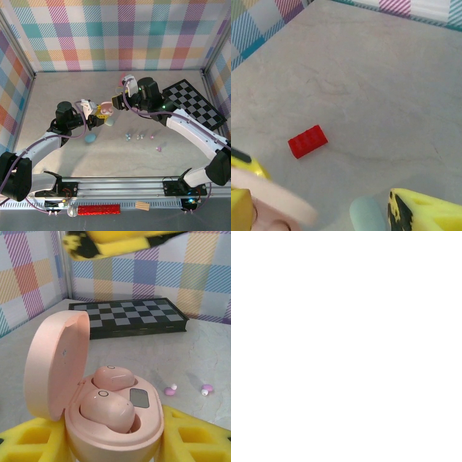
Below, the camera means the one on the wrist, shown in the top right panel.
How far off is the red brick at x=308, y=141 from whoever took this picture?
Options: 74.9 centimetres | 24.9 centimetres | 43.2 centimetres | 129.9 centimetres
43.2 centimetres

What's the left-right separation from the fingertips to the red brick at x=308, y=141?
Left 1.6 centimetres

